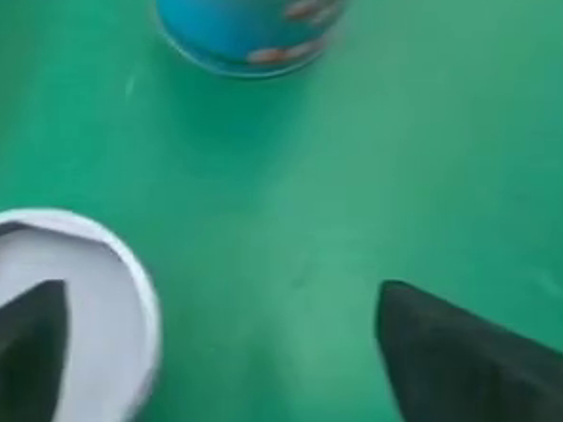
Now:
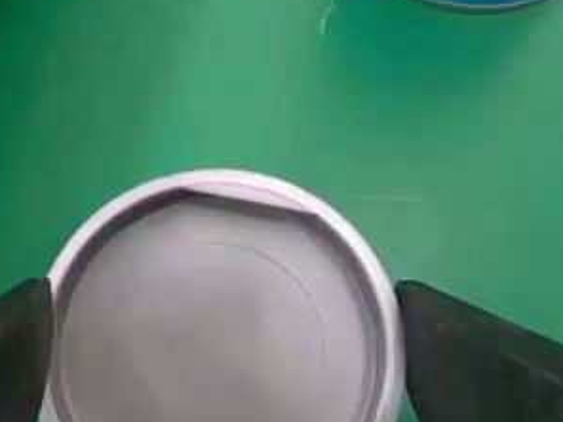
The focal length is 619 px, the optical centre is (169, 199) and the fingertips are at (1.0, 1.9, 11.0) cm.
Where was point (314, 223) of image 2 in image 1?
[108, 248]
